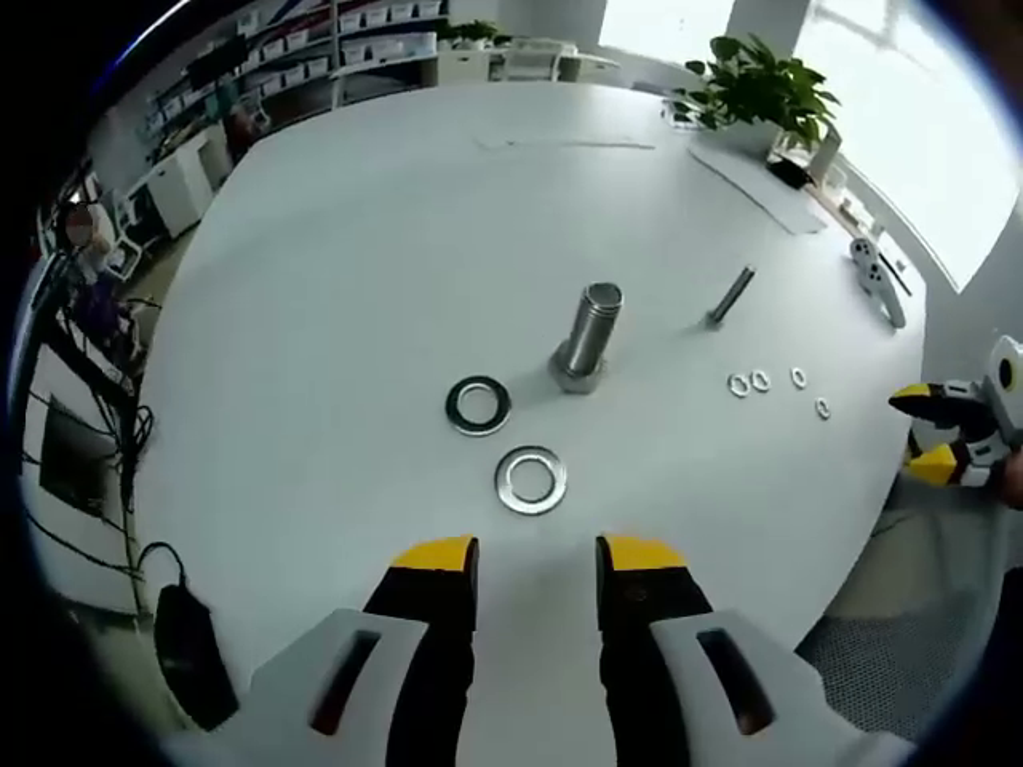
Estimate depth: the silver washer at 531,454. 0.175 meters.
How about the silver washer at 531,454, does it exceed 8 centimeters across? No.
